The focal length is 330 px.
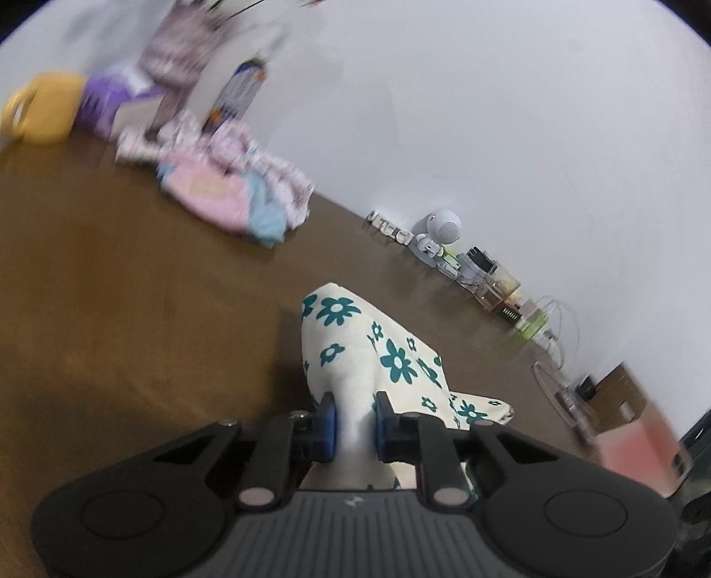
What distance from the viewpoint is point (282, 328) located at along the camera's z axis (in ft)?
0.893

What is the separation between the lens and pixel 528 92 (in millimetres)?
569

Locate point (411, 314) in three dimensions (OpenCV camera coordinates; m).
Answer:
(0.079, -0.011, 0.463)

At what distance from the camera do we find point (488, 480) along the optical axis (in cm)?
7.2

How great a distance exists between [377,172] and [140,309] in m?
0.610

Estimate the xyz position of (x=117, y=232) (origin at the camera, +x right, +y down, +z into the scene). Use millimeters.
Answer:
(-205, -78, 225)

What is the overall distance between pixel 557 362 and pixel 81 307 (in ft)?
3.673

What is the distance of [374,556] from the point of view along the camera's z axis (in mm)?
44

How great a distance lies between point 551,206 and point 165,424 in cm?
97.7

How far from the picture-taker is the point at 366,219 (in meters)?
0.731

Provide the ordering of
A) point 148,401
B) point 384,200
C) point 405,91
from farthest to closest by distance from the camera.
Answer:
point 384,200 → point 405,91 → point 148,401

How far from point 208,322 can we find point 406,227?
2.075 ft

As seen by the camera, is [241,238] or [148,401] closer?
[148,401]

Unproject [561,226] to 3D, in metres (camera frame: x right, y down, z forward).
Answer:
(0.605, -0.284, 0.812)

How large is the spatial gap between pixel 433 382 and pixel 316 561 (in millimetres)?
187

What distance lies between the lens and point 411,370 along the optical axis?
0.207 meters

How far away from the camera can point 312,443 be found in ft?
0.337

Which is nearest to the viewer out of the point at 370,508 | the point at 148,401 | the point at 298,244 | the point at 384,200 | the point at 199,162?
the point at 370,508

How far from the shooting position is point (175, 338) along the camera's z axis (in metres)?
0.197

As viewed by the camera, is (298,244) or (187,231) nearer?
(187,231)

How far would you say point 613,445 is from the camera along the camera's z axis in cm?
55.2

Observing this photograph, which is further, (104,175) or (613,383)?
(613,383)

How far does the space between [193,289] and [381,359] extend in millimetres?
158
